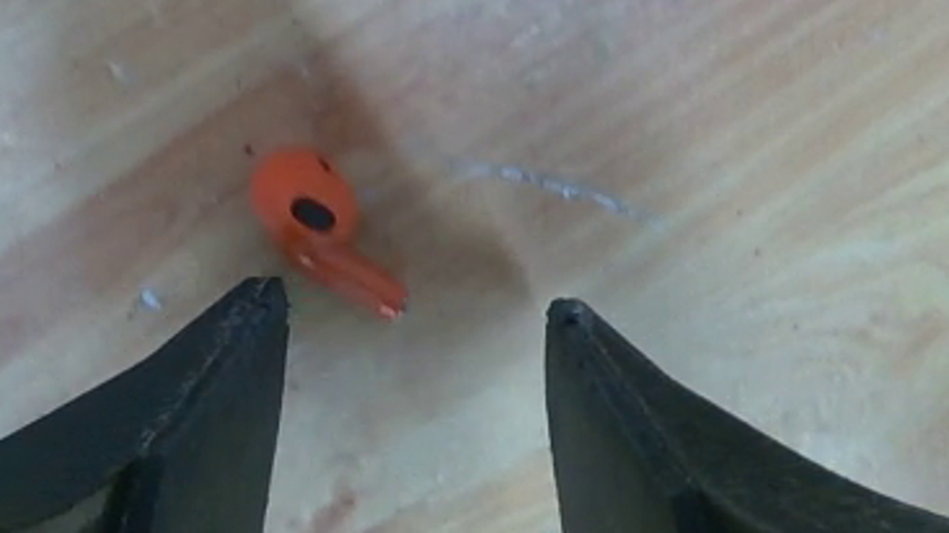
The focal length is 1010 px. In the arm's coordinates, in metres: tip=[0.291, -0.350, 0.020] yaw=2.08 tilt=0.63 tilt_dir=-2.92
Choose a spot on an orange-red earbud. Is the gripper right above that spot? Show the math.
Orange-red earbud: pixel (306, 205)
Spot straight below the gripper: (400, 294)
Offset right in the image ~ -0.014 m
Offset up in the image ~ 0.016 m
Image right, in the arm's axes = (cos(yaw), sin(yaw)) = (cos(2.08), sin(2.08)) = (-0.487, 0.873)
Image up, in the arm's axes = (-sin(yaw), cos(yaw)) = (-0.873, -0.487)
Move = offset right * image right + offset up * image up = -0.014 * (-0.487, 0.873) + 0.016 * (-0.873, -0.487) = (-0.007, -0.020) m
Target = tip + move = (0.291, -0.350) + (-0.007, -0.020) = (0.284, -0.370) m
Distance to move = sqrt((-0.007)**2 + (-0.020)**2) = 0.021 m
Lined up (within 0.02 m)? 0.021 >= 0.02, so no
